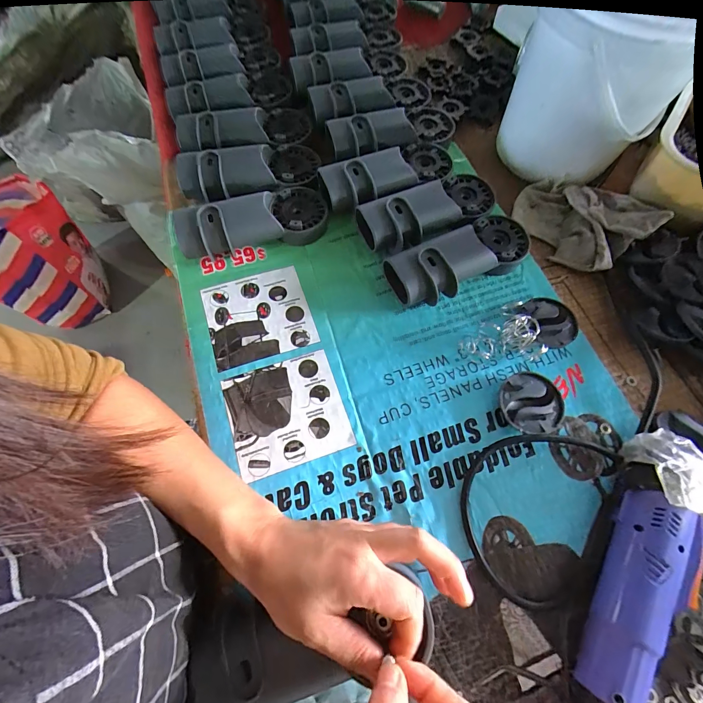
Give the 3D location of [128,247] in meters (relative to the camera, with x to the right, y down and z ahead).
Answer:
(-0.784, -0.365, 1.191)

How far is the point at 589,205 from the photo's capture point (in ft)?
1.260

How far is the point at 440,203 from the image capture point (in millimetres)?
376

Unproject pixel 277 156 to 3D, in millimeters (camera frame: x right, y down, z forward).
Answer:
(-93, -245, 426)

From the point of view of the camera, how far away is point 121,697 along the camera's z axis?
0.485ft

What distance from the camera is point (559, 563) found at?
0.274 metres

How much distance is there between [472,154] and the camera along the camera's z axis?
0.449 m

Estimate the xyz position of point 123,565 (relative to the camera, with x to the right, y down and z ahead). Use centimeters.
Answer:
(-12.6, 11.9, 18.8)

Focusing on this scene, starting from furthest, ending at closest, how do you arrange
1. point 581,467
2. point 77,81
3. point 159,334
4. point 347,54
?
1. point 159,334
2. point 77,81
3. point 347,54
4. point 581,467

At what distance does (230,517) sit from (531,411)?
266mm

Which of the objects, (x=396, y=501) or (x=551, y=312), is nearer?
(x=396, y=501)

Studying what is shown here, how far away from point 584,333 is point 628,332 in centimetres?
4.6

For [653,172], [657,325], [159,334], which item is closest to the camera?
[657,325]

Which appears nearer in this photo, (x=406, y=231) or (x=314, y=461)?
(x=314, y=461)

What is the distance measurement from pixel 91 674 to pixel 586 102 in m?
0.540

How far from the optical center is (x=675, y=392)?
13.16 inches

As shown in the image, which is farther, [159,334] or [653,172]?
[159,334]

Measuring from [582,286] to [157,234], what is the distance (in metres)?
1.090

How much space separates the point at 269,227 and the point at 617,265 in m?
0.384

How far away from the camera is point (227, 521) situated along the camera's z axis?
0.235m

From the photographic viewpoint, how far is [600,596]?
25.3 centimetres

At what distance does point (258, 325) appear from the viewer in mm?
354

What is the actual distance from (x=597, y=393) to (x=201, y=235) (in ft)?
1.417
